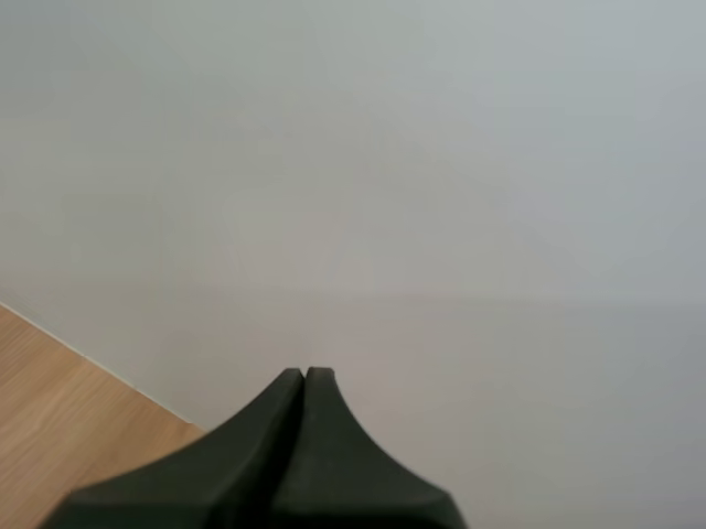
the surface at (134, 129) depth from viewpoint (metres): 0.309
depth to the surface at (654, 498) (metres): 0.356
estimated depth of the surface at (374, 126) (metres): 0.261
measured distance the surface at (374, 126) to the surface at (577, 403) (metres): 0.258
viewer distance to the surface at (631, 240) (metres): 0.256
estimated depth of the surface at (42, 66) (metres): 0.302
